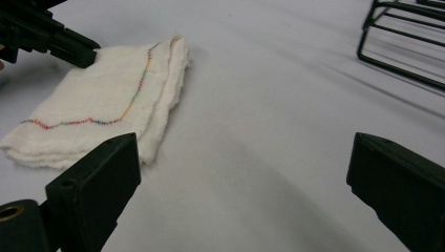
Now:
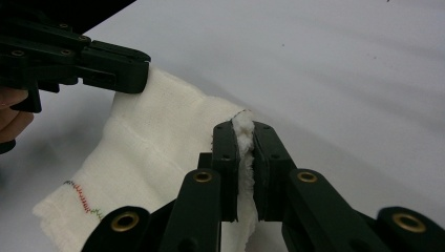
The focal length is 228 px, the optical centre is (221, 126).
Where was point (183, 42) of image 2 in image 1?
[155, 10]
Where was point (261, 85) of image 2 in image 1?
[207, 41]
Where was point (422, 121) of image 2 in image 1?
[303, 64]
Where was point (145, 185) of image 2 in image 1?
[108, 97]
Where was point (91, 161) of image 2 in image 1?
[70, 83]
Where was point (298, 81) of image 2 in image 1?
[233, 39]
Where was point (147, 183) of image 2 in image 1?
[110, 95]
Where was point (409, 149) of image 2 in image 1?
[290, 79]
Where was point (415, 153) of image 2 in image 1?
[292, 81]
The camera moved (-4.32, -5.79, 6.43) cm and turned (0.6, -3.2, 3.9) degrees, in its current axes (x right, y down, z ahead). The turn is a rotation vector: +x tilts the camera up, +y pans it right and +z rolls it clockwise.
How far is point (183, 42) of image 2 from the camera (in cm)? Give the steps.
In image 1: (155, 10)
Lens distortion: small
Corrected for the turn = (155, 10) rotated by (-0.6, 3.2, -3.9) degrees = (161, 19)
Parallax in y = 19 − 42 = -23 px
Pixels from centre = 19 − 126 = -107 px
Depth = (focal length × move down − pixels from centre × move ahead) ÷ parallax = (228 × (-5.79) − (-107) × 6.43) ÷ (-23) = (-1320.12 − (-688.01)) ÷ (-23) = -632.11 ÷ (-23) = 27.5 cm
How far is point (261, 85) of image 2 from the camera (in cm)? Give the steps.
In image 1: (207, 41)
Lens distortion: small
Corrected for the turn = (207, 41) rotated by (-0.6, 3.2, -3.9) degrees = (214, 45)
Parallax in x = 214 − 261 = -47 px
Pixels from centre = 214 − 221 = -7 px
Depth = (focal length × move right − pixels from centre × move ahead) ÷ parallax = (228 × (-4.32) − (-7) × 6.43) ÷ (-47) = (-984.96 − (-45.01)) ÷ (-47) = -939.95 ÷ (-47) = 20.0 cm
